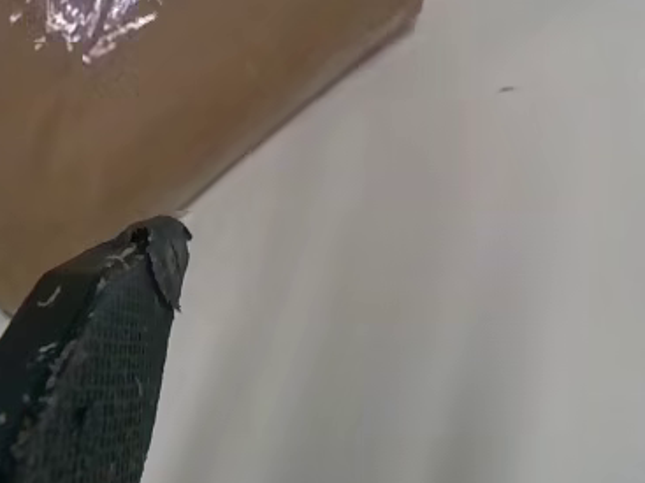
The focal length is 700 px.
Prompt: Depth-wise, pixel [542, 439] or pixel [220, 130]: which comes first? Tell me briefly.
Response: Pixel [542, 439].

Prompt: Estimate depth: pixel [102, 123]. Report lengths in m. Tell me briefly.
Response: Approximately 0.241 m.

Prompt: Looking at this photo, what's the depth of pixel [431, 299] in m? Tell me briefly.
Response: Maybe 0.243 m.

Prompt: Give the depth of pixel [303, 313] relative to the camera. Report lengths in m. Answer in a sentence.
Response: Its depth is about 0.248 m.

